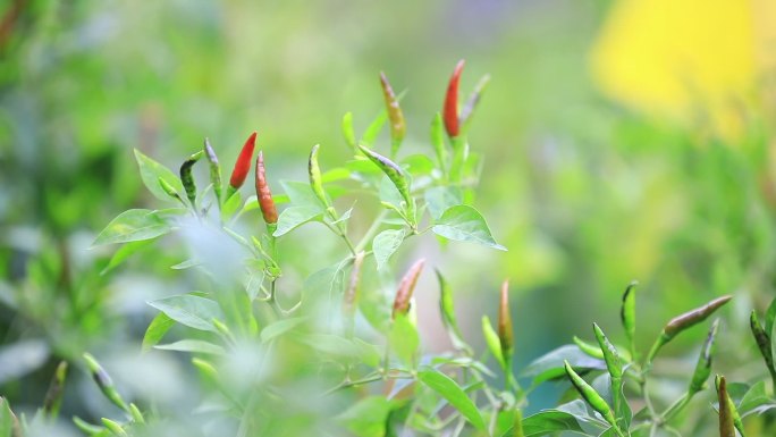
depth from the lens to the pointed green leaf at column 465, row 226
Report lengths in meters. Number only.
0.590
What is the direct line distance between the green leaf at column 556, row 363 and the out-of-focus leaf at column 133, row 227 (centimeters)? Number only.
22.2
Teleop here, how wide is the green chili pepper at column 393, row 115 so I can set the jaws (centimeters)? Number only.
0.8
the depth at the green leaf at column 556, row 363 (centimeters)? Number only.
65.3
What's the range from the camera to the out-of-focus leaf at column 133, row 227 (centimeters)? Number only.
60.5
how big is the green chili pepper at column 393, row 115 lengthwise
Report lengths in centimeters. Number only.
4.2
